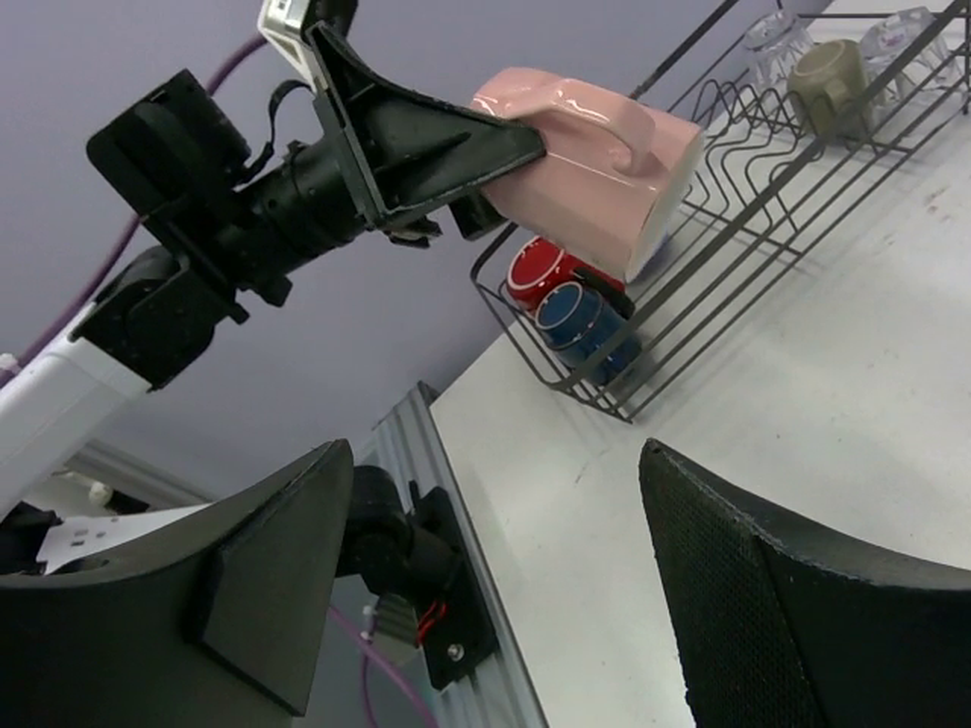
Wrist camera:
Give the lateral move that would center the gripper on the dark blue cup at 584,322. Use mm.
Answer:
72 to the right
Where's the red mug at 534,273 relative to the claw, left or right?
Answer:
right
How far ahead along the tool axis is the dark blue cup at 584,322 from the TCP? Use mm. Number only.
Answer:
260
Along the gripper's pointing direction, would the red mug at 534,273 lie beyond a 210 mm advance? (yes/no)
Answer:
yes
